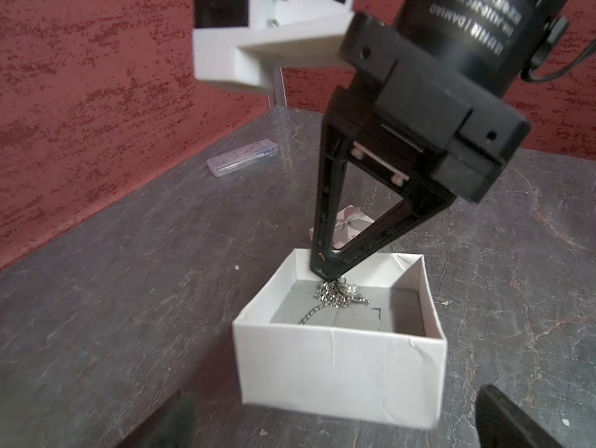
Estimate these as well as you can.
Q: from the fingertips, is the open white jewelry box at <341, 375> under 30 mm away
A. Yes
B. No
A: A. Yes
